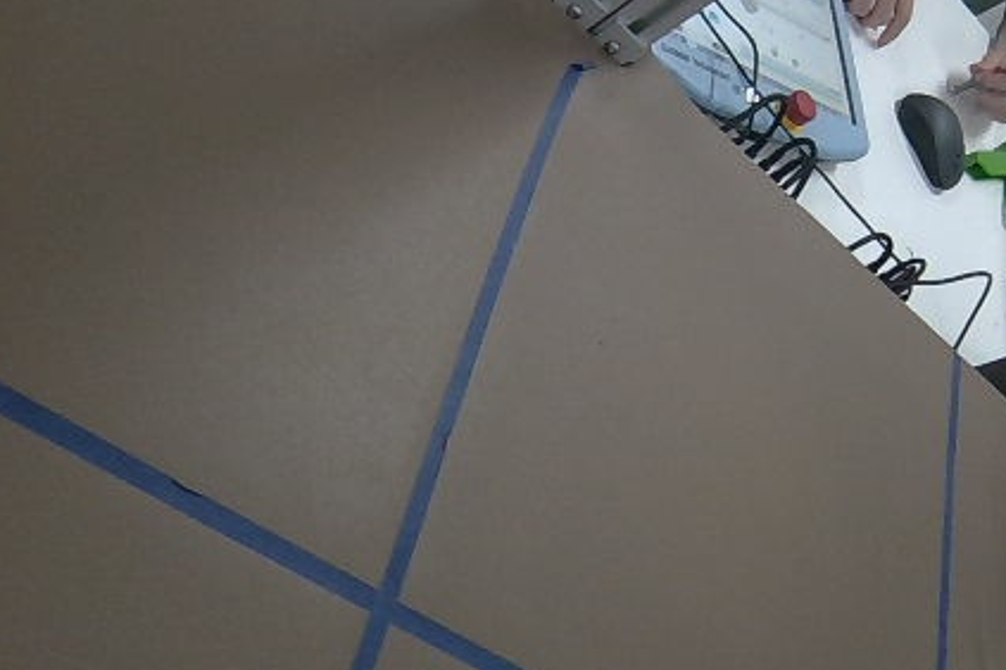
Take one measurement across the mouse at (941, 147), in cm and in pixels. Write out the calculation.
Real span ≈ 10.1 cm
Opposite edges: (915, 94), (958, 179)
Span in the image = √((958 − 915)² + (179 − 94)²) = 95 px
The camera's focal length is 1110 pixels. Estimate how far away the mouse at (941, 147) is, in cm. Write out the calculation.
Distance from the camera = focal length × real span / span in the image = 1110 × 10.1 / 95 = 118.0 cm
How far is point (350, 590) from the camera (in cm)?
45.1
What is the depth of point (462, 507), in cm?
50.1
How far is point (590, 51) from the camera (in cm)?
66.8
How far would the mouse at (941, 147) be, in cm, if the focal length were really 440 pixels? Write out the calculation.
Distance from the camera = focal length × real span / span in the image = 440 × 10.1 / 95 = 46.8 cm
